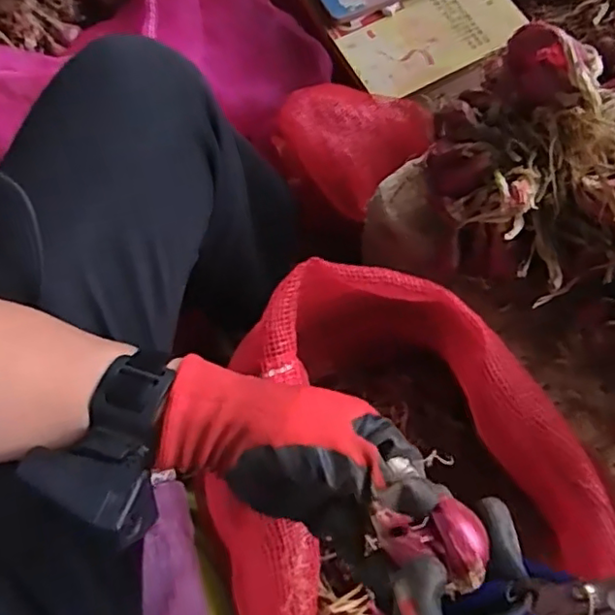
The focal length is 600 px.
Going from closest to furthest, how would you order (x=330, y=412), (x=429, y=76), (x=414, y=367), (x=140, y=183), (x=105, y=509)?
1. (x=105, y=509)
2. (x=330, y=412)
3. (x=140, y=183)
4. (x=414, y=367)
5. (x=429, y=76)

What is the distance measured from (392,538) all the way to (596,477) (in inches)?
7.66

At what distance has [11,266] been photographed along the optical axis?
0.36m

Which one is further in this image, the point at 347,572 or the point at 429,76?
the point at 429,76

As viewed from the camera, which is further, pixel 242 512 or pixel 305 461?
pixel 242 512

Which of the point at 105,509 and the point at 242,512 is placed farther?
the point at 242,512

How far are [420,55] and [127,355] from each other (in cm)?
57.3

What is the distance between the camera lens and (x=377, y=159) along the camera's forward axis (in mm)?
656

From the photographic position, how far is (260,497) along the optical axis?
0.36 meters

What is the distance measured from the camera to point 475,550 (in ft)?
0.95

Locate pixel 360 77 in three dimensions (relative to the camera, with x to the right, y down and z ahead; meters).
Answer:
(0.067, -0.289, 0.718)

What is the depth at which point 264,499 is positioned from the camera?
14.20 inches

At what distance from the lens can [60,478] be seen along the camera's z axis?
12.26 inches

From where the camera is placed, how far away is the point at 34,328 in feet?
1.10

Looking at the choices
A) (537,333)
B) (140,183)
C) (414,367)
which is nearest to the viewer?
(140,183)

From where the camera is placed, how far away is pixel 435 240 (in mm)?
512

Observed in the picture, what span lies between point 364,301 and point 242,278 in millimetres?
133

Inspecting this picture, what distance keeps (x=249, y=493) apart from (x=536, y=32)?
0.34 metres

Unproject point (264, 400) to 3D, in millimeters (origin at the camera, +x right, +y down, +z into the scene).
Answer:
(-23, 48, 330)

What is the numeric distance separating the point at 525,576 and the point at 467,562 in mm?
37

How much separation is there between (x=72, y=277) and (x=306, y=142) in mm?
353

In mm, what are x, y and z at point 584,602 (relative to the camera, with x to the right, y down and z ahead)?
(117, 123, 262)

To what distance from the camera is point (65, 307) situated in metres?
0.37
